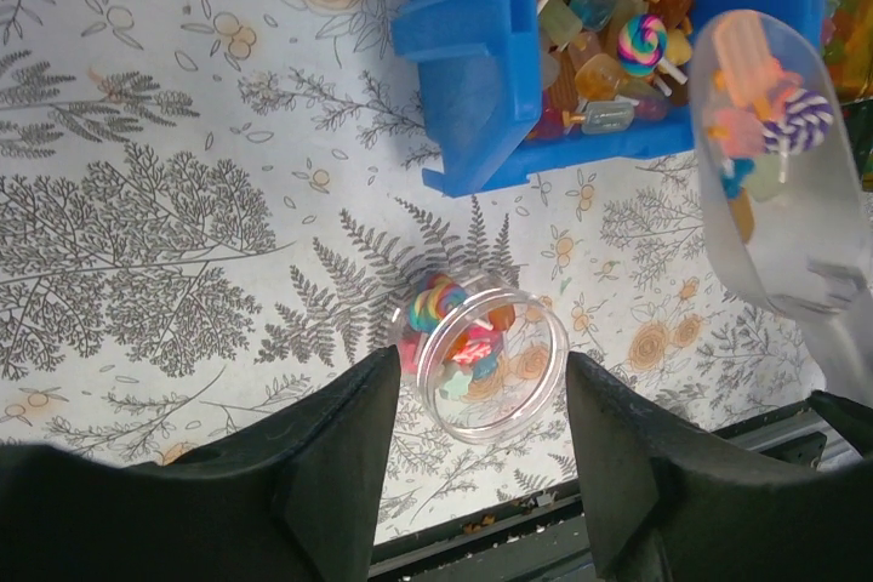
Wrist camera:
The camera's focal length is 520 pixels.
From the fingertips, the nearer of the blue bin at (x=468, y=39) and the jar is the blue bin.
